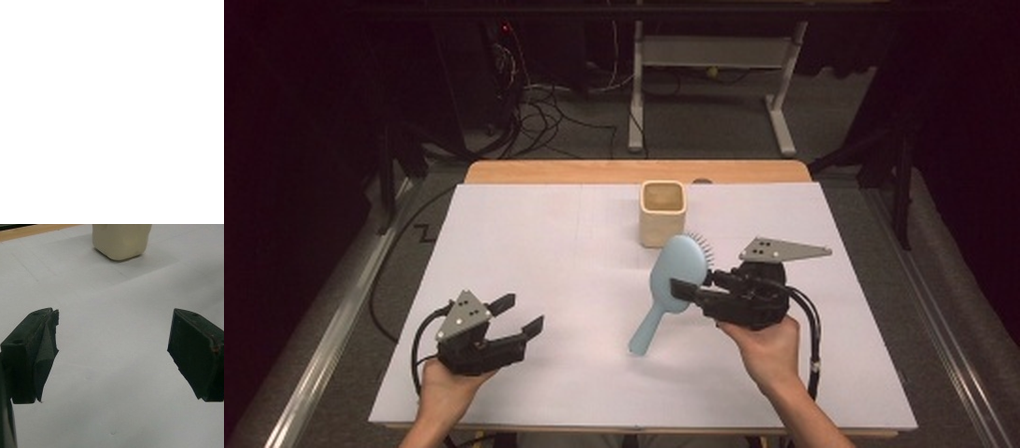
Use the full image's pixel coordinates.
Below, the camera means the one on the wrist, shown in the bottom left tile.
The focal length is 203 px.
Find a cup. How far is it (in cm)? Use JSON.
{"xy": [121, 239], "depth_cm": 31.4}
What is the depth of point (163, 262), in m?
0.359
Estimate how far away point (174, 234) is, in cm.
44.8
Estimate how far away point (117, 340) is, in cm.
23.0
